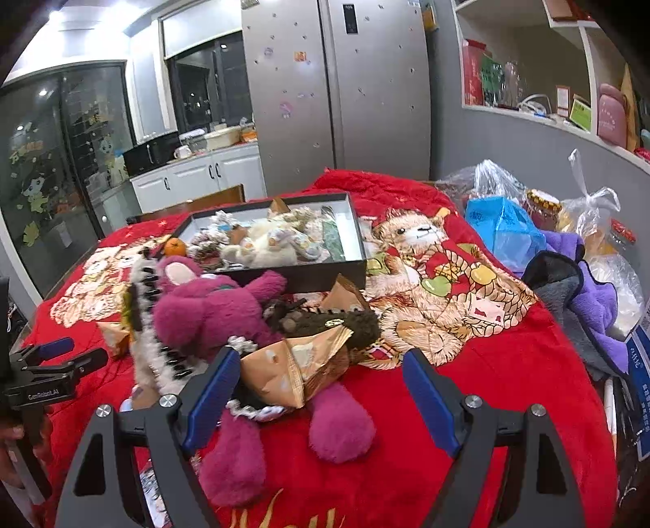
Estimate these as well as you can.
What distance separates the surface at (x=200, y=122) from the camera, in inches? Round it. Its depth is about 68 inches.
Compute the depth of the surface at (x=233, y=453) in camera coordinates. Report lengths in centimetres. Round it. Depth: 12 centimetres.
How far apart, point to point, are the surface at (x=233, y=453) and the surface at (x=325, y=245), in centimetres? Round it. About 28 centimetres.
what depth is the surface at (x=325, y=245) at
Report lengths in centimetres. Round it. The camera is 34 centimetres from the surface at (x=325, y=245).
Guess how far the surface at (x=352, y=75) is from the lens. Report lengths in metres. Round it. It's roughly 0.87 metres from the lens.
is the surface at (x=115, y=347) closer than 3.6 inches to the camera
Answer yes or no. no
